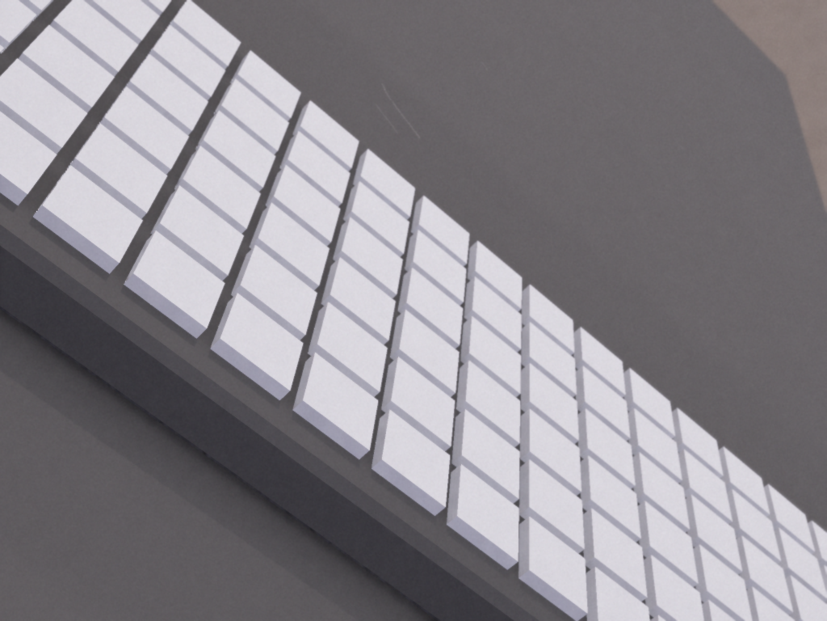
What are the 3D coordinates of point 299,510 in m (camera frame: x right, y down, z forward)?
(-0.021, 0.036, 0.240)

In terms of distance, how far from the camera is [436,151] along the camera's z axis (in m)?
0.416

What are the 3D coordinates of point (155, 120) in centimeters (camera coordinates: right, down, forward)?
(-5.2, -3.8, 26.7)

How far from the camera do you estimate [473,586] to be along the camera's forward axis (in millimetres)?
247

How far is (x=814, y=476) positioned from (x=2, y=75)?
0.331 meters

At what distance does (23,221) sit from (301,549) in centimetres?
7.6

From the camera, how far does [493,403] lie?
291 mm

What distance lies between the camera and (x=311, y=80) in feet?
1.258

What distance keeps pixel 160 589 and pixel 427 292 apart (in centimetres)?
11.5

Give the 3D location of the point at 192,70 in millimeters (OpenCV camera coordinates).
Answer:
(-49, -53, 294)

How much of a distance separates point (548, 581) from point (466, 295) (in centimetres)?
8.9

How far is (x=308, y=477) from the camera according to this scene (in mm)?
236

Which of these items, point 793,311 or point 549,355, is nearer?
point 549,355

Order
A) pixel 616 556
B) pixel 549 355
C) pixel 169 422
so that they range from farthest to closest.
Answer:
1. pixel 549 355
2. pixel 616 556
3. pixel 169 422

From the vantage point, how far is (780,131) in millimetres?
882

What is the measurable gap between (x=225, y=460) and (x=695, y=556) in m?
0.134

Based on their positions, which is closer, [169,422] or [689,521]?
[169,422]

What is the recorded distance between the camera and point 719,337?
1.626 ft

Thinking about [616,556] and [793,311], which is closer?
[616,556]

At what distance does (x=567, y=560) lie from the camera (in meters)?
0.268

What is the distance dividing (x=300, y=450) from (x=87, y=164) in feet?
0.213

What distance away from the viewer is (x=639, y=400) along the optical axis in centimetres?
35.1

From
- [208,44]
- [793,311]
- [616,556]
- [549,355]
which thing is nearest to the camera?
[616,556]
